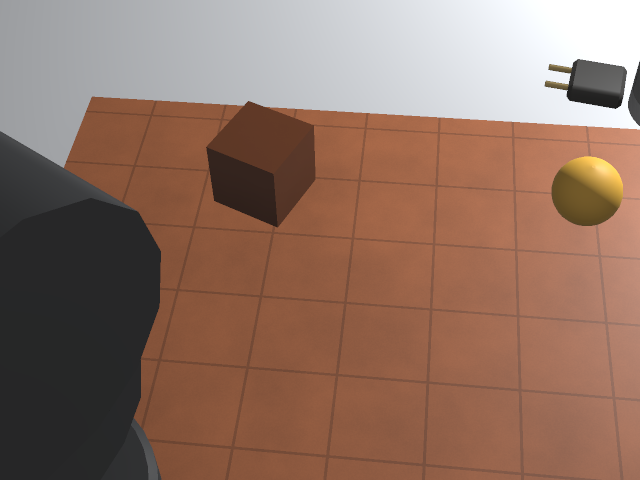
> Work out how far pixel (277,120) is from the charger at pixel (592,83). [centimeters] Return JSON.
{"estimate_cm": 23.1}
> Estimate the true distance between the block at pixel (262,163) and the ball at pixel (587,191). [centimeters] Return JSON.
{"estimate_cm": 19.4}
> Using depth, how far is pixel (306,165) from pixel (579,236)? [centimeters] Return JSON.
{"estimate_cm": 17.6}
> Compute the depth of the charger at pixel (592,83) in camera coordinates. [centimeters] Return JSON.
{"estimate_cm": 68.0}
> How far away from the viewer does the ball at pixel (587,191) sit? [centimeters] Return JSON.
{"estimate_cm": 57.9}
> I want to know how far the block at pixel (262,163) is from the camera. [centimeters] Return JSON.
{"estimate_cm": 58.3}
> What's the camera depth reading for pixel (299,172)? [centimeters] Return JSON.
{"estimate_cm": 61.2}
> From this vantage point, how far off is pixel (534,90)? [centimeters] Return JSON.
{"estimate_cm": 69.8}
